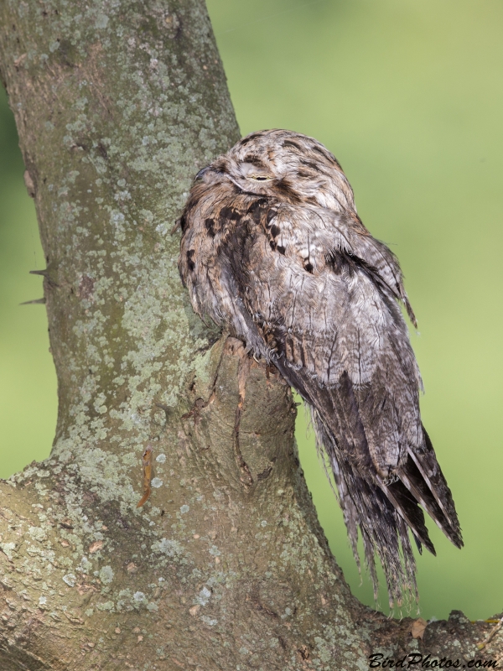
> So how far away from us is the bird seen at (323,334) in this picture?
64.5 centimetres
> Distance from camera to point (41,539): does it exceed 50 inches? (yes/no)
No
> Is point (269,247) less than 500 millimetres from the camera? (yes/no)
No
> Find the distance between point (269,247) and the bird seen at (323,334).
7.0 centimetres
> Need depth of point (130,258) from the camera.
70.7 centimetres
